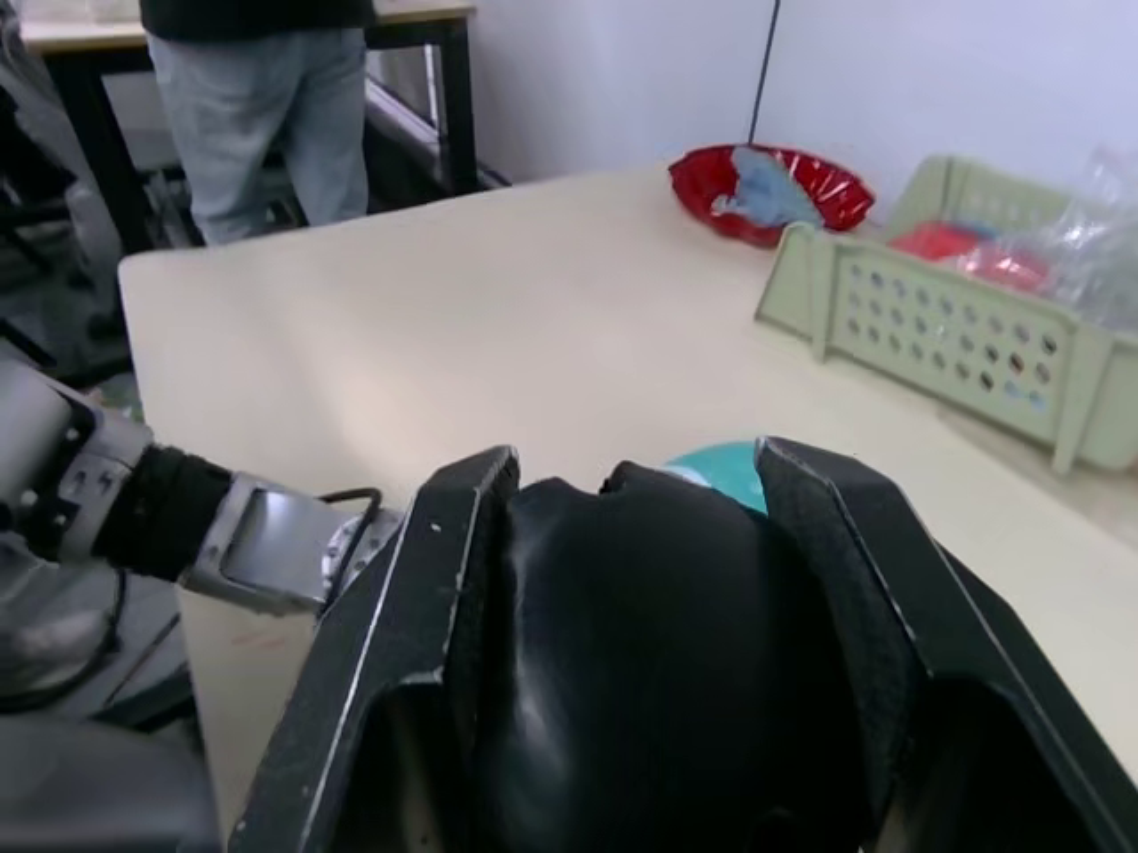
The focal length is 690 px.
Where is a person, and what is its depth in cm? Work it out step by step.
Position in the image: (267, 91)
Edges: (169, 123), (363, 123)
Size in pixels = 363 - 169 = 194 px
Actual size ≈ 33.1 cm
Depth = focal length × actual size / size in pixels = 690 × 33.1 / 194 = 117.7 cm
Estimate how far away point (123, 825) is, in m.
0.453
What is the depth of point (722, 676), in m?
0.067
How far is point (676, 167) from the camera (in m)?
0.843
